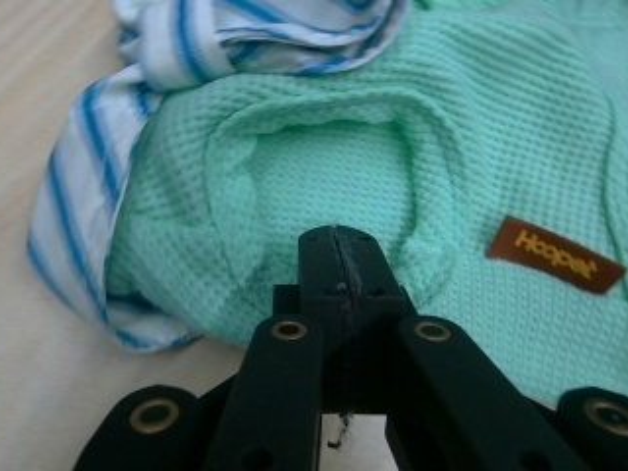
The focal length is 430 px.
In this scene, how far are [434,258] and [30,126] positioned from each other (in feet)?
0.489

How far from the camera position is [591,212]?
153 mm

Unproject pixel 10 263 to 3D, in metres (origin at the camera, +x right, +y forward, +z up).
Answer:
(-0.102, 0.138, -0.010)

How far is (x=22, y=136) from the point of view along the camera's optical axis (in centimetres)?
14.8

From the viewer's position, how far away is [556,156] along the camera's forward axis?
0.513 ft

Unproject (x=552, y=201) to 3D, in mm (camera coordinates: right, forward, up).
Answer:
(84, 153, 12)

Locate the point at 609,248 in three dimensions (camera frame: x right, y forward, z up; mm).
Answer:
(102, 151, -4)

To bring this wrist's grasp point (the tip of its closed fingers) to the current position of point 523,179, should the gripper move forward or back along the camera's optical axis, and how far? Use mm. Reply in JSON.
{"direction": "forward", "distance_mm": 41}

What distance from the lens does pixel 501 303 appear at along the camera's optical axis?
142mm

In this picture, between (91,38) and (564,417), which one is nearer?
(564,417)

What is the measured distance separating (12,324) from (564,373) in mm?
181

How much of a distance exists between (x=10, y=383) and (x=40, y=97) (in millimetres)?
102

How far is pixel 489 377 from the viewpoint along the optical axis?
6.1 cm

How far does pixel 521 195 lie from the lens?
15.2cm

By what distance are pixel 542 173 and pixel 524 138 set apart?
0.047 ft

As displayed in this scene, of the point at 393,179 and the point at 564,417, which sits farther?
the point at 393,179

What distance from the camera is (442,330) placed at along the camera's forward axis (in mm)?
73

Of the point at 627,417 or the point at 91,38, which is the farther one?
the point at 91,38

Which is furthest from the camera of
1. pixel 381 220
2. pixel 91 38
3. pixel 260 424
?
pixel 91 38

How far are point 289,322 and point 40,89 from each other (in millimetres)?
144

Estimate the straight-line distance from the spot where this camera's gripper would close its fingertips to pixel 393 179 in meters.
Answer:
0.048

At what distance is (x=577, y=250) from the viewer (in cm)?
14.9

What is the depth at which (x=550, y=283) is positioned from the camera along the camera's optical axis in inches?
5.97

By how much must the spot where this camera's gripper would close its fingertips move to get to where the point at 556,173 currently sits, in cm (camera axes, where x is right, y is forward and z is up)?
(8.1, 4.3, 2.9)

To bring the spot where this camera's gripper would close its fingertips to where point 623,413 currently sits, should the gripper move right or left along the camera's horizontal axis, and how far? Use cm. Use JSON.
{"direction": "right", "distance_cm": 3.6}

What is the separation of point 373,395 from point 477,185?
0.088 metres

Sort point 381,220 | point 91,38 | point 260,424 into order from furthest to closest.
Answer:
point 91,38 > point 381,220 > point 260,424
